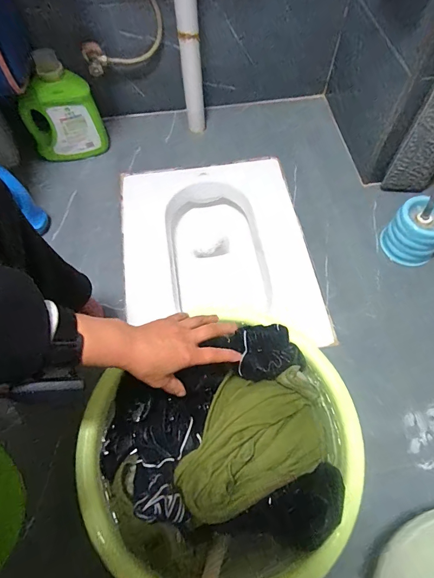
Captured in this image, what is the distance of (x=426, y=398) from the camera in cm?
67.6

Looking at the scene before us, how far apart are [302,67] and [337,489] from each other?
1083mm

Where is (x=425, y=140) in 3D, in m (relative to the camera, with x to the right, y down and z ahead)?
(0.460, -0.327, 0.767)

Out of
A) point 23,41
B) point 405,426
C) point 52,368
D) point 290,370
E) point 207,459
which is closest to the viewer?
point 52,368

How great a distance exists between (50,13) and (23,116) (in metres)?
0.243

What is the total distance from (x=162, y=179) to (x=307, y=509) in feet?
2.704

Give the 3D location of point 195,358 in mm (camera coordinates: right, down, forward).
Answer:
(-25, 87, 454)

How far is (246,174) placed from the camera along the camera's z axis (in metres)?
0.996

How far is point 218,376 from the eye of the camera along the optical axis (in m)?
0.552

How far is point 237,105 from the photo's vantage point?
3.576 feet

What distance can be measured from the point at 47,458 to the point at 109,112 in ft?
3.017

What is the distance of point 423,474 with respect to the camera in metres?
0.606

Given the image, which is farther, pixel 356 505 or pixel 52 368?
pixel 356 505

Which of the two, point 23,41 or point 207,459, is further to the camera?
point 23,41

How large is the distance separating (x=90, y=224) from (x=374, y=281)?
704 millimetres

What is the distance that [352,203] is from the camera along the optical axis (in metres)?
0.947

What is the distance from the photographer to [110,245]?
90.2 cm

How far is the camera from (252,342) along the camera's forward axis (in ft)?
1.791

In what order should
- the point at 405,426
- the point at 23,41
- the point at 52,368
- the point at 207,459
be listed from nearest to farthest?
the point at 52,368 → the point at 207,459 → the point at 405,426 → the point at 23,41

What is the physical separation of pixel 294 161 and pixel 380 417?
68.6 cm

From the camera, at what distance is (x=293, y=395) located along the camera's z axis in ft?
1.732

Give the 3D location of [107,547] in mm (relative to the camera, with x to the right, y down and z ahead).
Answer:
(-139, 331, 473)

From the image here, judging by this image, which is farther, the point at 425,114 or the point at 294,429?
the point at 425,114
